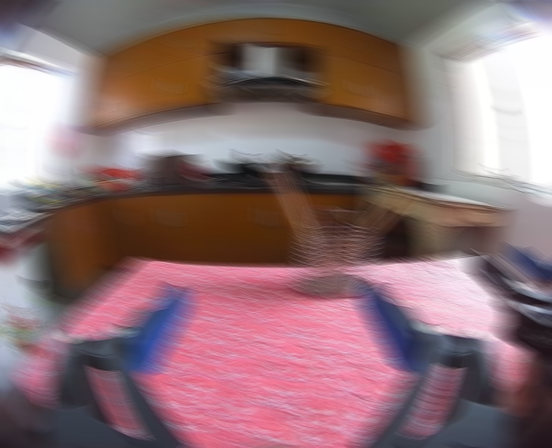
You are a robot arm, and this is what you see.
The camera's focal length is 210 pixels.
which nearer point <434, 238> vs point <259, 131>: Point <434, 238>
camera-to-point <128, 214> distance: 4.7ft
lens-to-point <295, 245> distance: 5.3ft
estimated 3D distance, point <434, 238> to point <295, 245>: 3.3ft
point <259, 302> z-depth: 1.3ft
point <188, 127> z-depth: 6.0ft
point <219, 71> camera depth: 5.0ft
